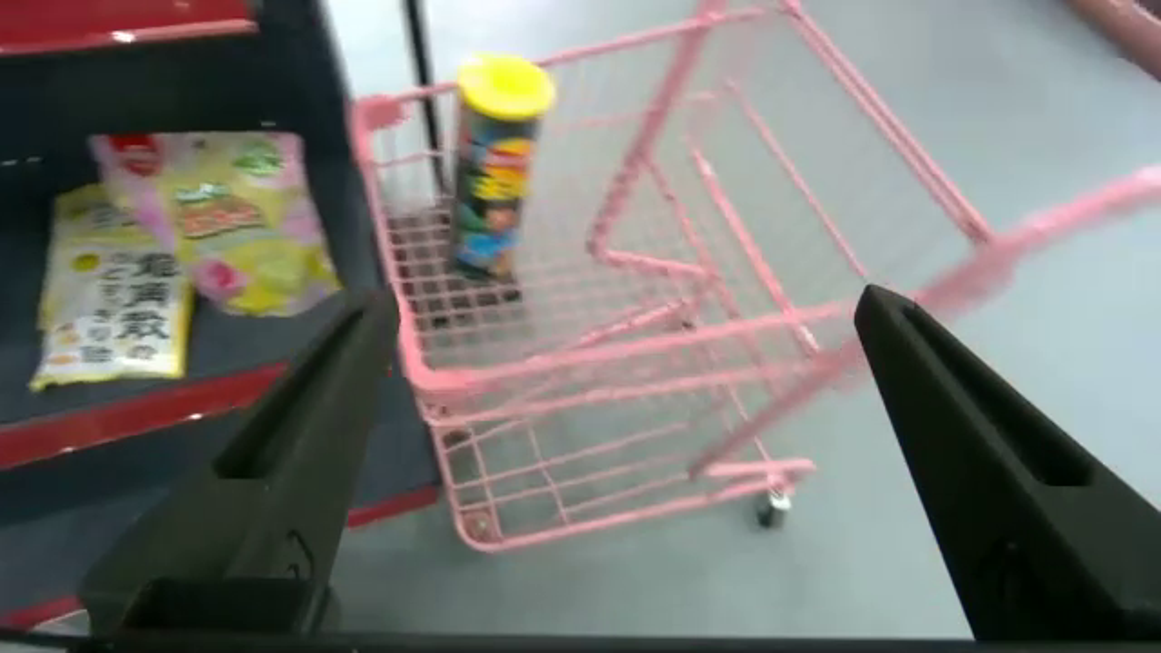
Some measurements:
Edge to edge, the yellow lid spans 7.1 cm.
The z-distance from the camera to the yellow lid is 44.1 cm.
